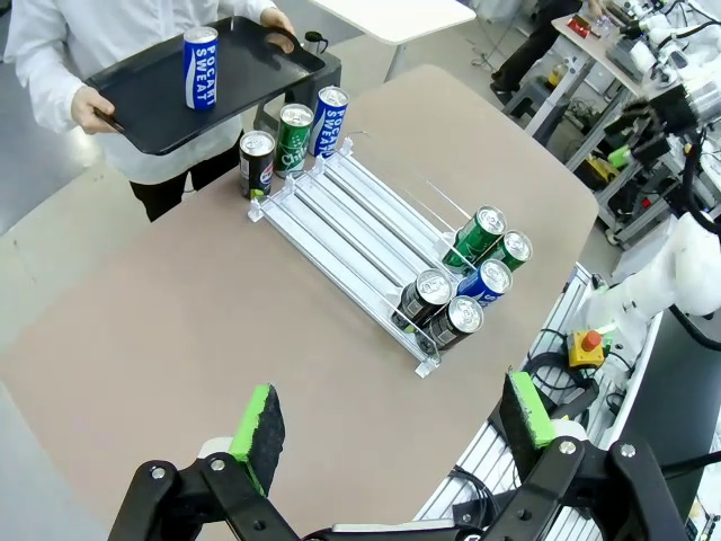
Prompt: I'd like the distance from the camera to the worktop near [170, 327].
Response: Roughly 53.6 centimetres

Prompt: From the camera, how far is pixel [437, 227]?
Response: Roughly 73.4 centimetres

Prompt: Let me know the depth of pixel [482, 216].
Response: Roughly 58.1 centimetres

Prompt: Figure out whether pixel [124, 370] or pixel [45, 488] is nearer the camera.
Response: Pixel [124, 370]

Prompt: Let me know the depth of pixel [27, 383].
Response: Roughly 43.5 centimetres

Prompt: Range to pixel [86, 204]?
Response: Roughly 145.6 centimetres

